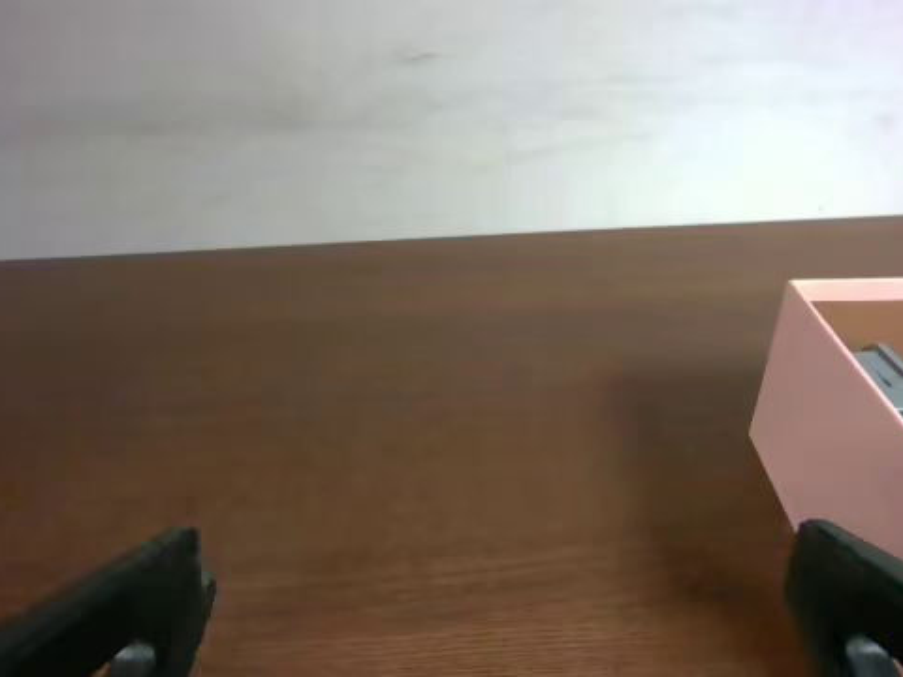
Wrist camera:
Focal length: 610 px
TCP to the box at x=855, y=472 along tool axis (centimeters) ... 12.6
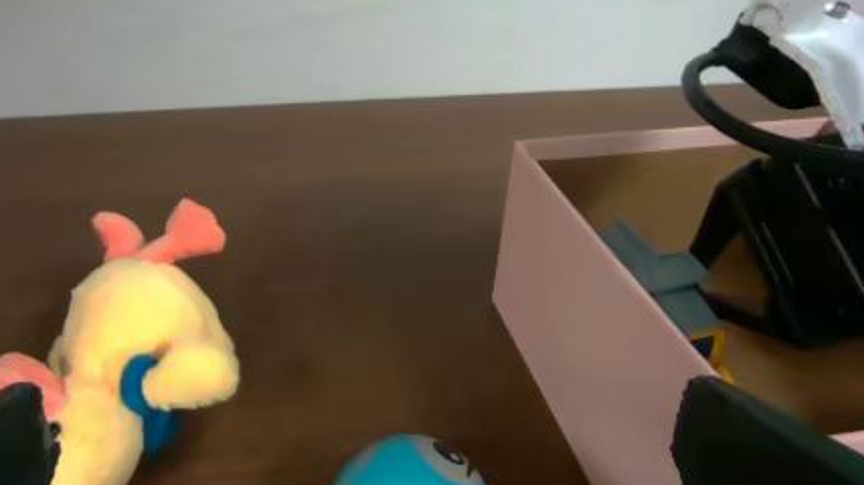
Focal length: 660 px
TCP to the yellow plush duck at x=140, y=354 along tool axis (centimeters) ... 13.9
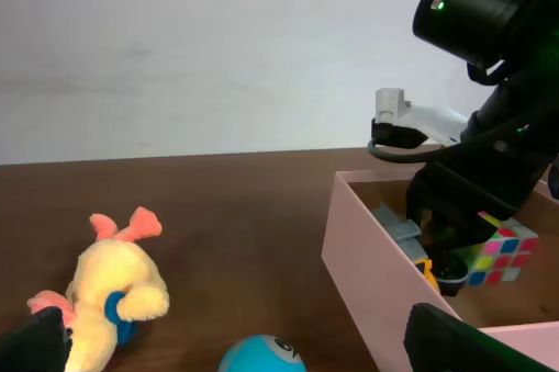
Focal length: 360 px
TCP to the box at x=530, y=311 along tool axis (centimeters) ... 17.7
